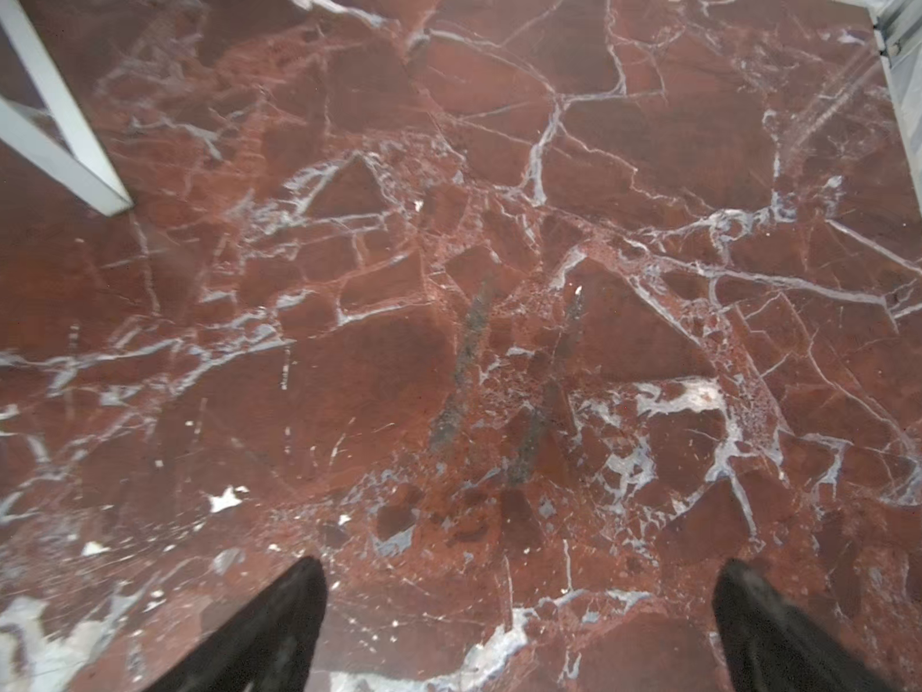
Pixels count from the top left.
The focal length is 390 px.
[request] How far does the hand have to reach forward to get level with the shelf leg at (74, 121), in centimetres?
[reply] 18
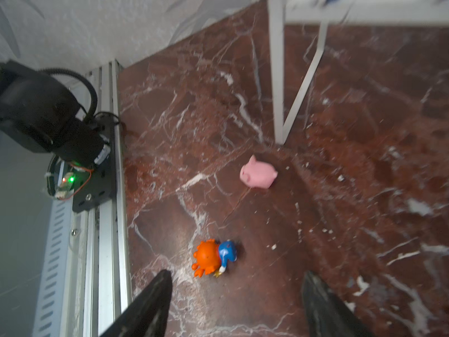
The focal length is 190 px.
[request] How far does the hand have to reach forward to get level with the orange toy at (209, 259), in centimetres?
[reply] 8
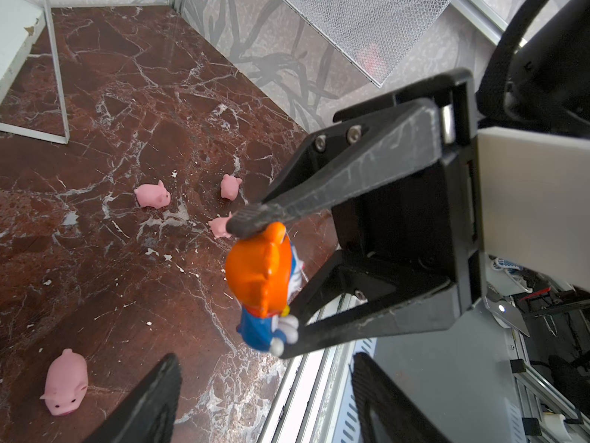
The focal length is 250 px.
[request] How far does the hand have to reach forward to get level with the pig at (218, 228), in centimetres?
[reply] 28
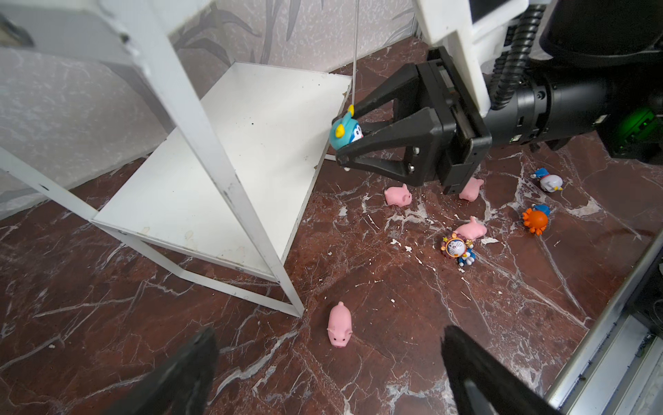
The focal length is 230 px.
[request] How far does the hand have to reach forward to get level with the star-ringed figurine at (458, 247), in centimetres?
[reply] 22
